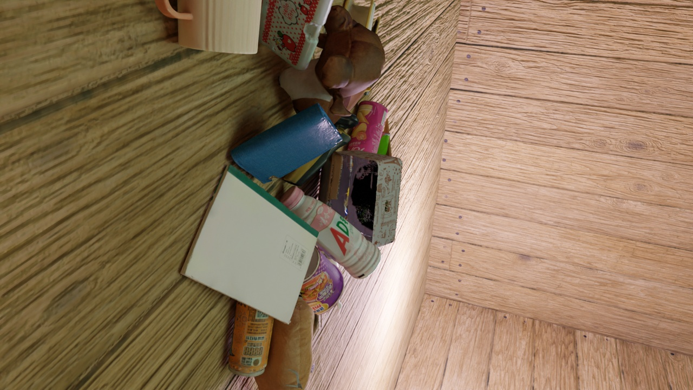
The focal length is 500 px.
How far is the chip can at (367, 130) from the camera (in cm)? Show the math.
Edge pixels: (375, 101), (362, 151)
True span across the view ≈ 11.5 cm
Span in pixels = √((375 - 362)² + (151 - 101)²) = 52 px
Distance from the camera = focal length · true span / span in pixels = 500 · 11.5 / 52 = 110.6 cm
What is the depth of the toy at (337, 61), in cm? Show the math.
Edge pixels: (362, 24), (296, 112)
True span across the view ≈ 15.9 cm
Span in pixels = √((362 - 296)² + (112 - 24)²) = 110 px
Distance from the camera = focal length · true span / span in pixels = 500 · 15.9 / 110 = 72.3 cm
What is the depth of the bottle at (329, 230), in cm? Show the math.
Edge pixels: (285, 192), (375, 269)
True span across the view ≈ 19.9 cm
Span in pixels = √((375 - 285)² + (269 - 192)²) = 118 px
Distance from the camera = focal length · true span / span in pixels = 500 · 19.9 / 118 = 84.3 cm
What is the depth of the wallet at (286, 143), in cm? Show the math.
Edge pixels: (242, 169), (330, 119)
True span across the view ≈ 13.6 cm
Span in pixels = √((330 - 242)² + (169 - 119)²) = 101 px
Distance from the camera = focal length · true span / span in pixels = 500 · 13.6 / 101 = 67.3 cm
